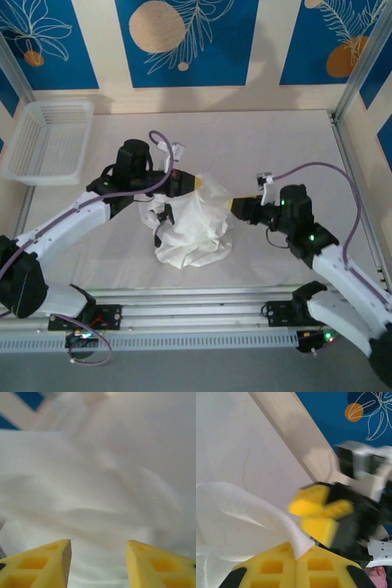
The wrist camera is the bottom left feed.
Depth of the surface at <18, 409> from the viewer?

0.699 m.

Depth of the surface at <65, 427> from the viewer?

0.594 m.

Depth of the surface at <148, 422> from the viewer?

0.443 m.

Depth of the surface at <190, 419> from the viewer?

0.361 m.

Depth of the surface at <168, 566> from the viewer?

0.072 m.

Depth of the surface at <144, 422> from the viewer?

0.456 m.

